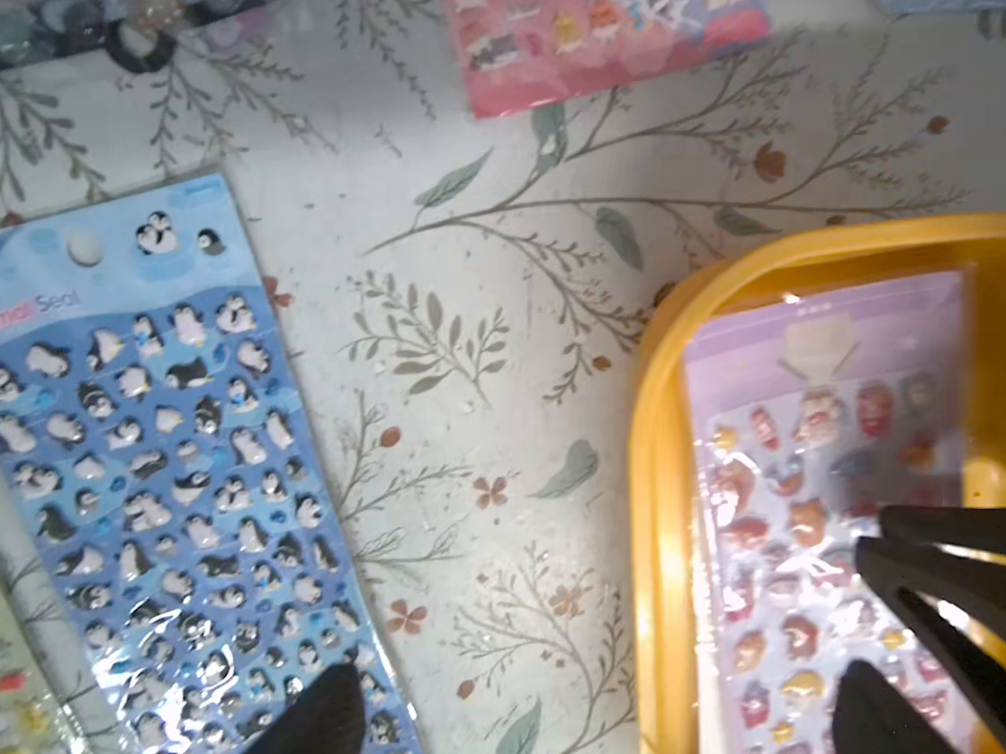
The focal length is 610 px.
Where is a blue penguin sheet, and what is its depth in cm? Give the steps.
Pixel: (101, 317)
Endpoints: (45, 567), (320, 468)
Size in the image = √((320 - 45)² + (567 - 468)²) = 292 px
Real size ≈ 9.6 cm
Depth = focal length · real size / size in the image = 610 · 9.6 / 292 = 20.1 cm
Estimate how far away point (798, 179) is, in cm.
20.0
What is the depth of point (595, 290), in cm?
20.1
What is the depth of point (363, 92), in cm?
18.1
